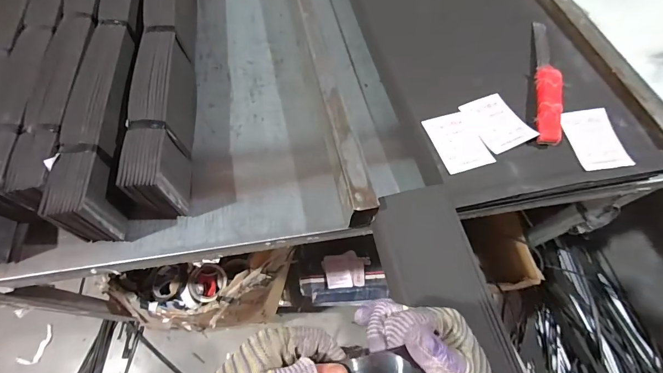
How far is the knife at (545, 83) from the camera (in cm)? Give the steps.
Edge pixels: (545, 25), (548, 145)
True size across the line of sight: about 21.0 cm
Size in pixels = sqrt((548 - 545)^2 + (145 - 25)^2) = 120 px
Focal length: about 330 px
Depth = focal length * true size / size in pixels = 330 * 21.0 / 120 = 57.8 cm
